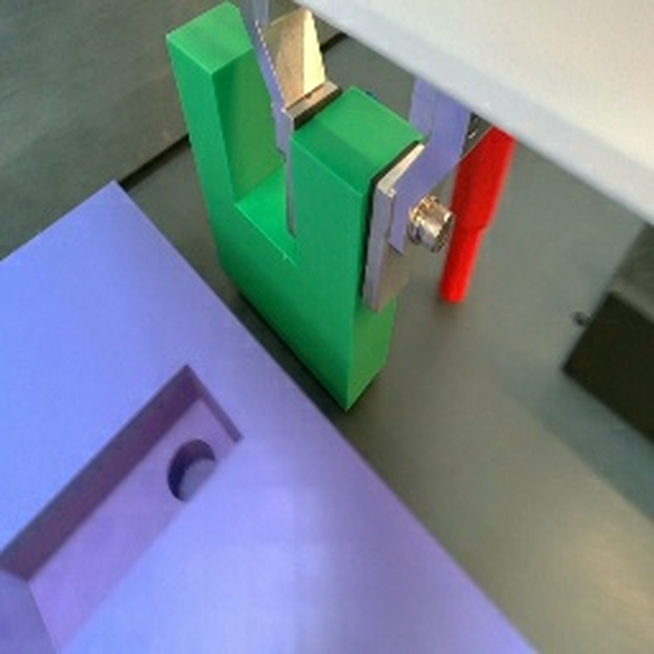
(1) Find the depth of the point at [476, 366]. [m] Tell me briefly.
Solution: 0.209 meters.
(2) Quick sanity check: the point at [402, 601] more than 0.2 meters out from the camera?
Solution: No.
(3) Tell me the distance from the camera to the point at [241, 111]. [m] Answer in a sentence.
Solution: It's 0.162 meters away.
